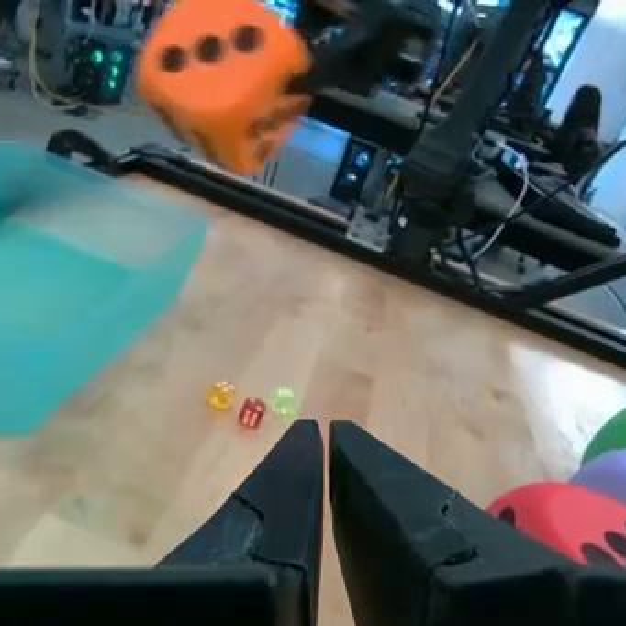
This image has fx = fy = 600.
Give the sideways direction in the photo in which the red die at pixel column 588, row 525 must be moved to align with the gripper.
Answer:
left
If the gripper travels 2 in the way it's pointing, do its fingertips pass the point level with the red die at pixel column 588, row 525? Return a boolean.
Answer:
False
